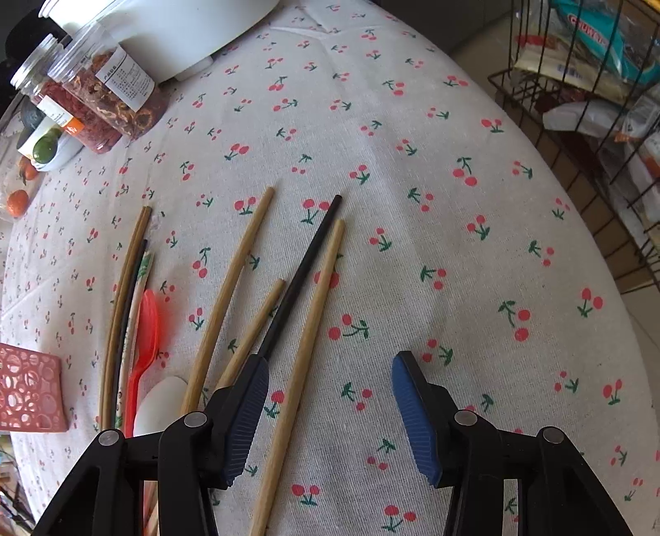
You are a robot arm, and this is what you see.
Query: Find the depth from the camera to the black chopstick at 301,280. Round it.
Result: 15 cm
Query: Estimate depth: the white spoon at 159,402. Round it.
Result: 14 cm
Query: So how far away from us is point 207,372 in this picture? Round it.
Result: 14 cm
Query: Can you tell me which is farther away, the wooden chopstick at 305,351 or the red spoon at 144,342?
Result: the red spoon
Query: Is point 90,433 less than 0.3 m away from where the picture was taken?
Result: yes
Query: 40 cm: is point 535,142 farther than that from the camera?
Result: no
